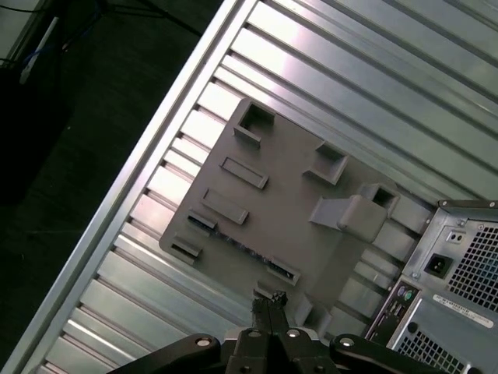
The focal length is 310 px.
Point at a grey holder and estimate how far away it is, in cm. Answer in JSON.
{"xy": [355, 216], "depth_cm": 22.8}
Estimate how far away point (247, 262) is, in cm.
36.2
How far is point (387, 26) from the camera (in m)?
0.378
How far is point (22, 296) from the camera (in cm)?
115.9
